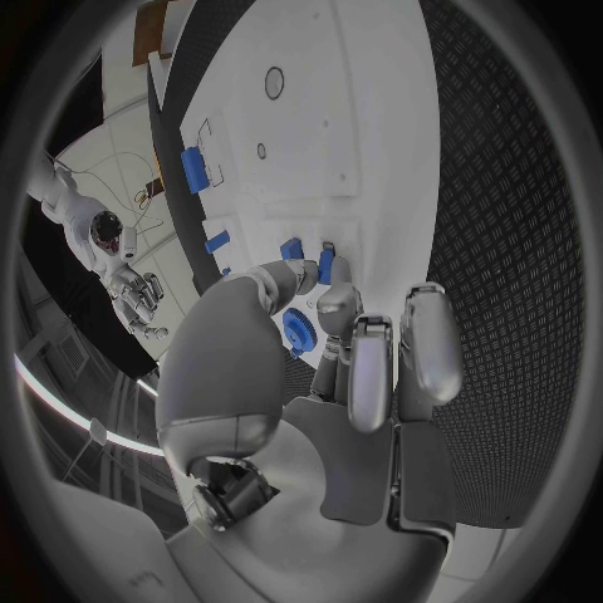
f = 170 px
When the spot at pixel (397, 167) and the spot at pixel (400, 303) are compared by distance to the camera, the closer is the spot at pixel (397, 167).
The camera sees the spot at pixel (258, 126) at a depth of 12 centimetres.
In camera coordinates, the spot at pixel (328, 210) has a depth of 12 centimetres.
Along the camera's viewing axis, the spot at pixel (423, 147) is 7 centimetres out.
